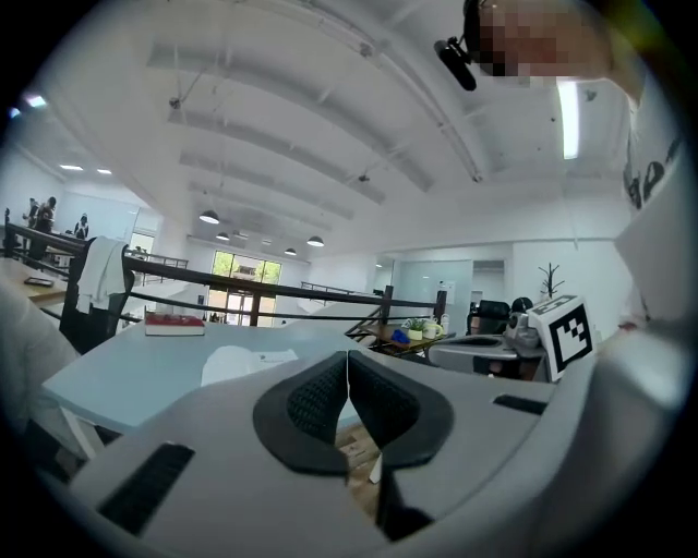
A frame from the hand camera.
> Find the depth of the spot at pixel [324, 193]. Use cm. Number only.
466.8
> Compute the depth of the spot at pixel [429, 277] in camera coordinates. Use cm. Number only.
519.0
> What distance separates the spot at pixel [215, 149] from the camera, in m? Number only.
2.692
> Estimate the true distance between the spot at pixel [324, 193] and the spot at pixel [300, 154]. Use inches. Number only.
63.5
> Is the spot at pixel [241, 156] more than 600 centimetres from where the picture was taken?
No.
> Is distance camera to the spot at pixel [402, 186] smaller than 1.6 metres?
No.
